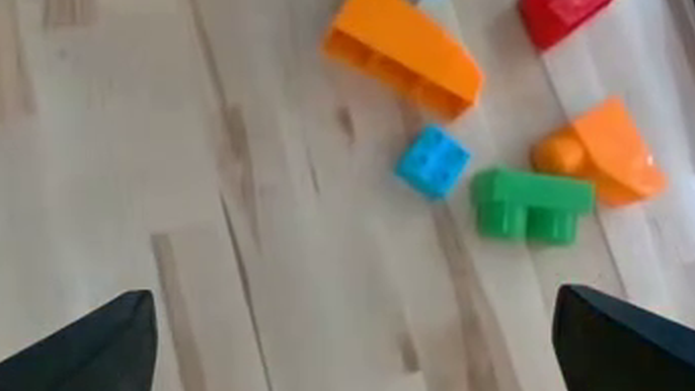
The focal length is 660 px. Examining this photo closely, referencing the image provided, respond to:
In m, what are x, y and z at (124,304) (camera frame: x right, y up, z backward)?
(-0.034, -0.016, -0.097)

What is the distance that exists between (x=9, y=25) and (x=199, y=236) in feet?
0.529

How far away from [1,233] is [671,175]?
0.416 m

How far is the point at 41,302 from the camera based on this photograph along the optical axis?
0.336m

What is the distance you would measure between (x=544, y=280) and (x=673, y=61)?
189mm

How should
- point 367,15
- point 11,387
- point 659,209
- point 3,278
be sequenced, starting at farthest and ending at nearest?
point 659,209 > point 367,15 > point 3,278 > point 11,387

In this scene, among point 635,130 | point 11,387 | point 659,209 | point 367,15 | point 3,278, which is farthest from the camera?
point 659,209

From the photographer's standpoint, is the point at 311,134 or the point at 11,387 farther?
the point at 311,134

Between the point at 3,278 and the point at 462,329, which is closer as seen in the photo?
the point at 3,278

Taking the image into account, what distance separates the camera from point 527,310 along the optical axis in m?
0.404

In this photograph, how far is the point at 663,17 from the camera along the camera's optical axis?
0.478m

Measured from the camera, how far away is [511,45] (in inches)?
17.39

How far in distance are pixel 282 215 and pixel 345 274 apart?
0.049 metres

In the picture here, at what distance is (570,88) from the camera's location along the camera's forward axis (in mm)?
446

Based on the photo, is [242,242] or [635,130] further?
[635,130]

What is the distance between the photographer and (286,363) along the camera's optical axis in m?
0.361

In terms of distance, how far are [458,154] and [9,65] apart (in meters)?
0.261

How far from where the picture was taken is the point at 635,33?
468 mm

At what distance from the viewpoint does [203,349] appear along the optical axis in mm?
352

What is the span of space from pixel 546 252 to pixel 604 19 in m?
0.172

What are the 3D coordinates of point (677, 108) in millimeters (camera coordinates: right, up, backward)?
(225, 59, -464)

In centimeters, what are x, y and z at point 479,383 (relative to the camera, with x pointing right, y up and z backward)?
(7.6, -11.0, -38.6)

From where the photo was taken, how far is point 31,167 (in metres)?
0.350
